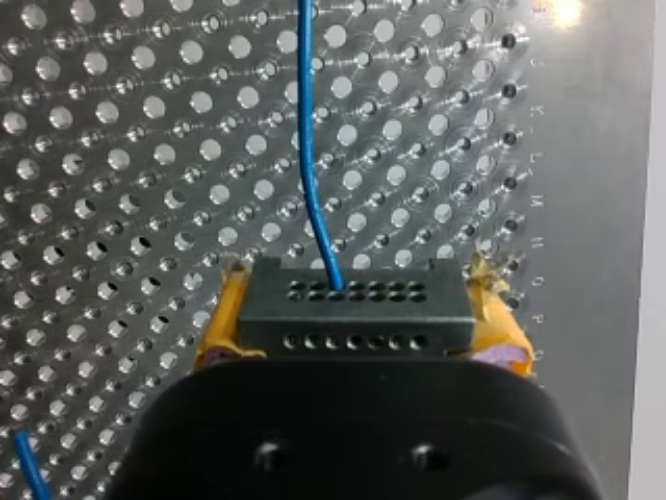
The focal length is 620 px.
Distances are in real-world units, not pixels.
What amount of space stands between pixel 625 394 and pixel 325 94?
0.215 metres

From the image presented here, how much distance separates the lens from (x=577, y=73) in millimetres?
264

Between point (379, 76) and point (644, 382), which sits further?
point (644, 382)

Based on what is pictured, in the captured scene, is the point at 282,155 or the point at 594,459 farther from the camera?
the point at 594,459

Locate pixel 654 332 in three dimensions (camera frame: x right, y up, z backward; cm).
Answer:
(16.5, -4.2, -31.5)

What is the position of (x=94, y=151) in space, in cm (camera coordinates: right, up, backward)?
(-10.4, 4.3, -27.7)

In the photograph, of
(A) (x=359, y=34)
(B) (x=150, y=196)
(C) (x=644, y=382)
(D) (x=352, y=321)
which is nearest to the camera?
(D) (x=352, y=321)

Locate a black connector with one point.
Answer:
(346, 307)

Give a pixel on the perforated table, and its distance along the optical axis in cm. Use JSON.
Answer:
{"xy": [71, 157], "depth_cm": 27.9}

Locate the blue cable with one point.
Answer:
(306, 136)

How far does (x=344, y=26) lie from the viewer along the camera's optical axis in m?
0.259

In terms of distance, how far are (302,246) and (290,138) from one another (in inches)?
2.00

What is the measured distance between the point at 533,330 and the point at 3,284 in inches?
10.08

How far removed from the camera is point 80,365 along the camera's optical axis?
1.030 ft

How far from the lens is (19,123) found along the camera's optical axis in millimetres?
274

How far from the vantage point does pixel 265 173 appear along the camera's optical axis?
28.0cm

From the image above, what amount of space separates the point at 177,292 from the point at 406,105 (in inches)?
5.43

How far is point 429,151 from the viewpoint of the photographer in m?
0.276

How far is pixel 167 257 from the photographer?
294 millimetres

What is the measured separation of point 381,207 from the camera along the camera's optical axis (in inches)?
11.22
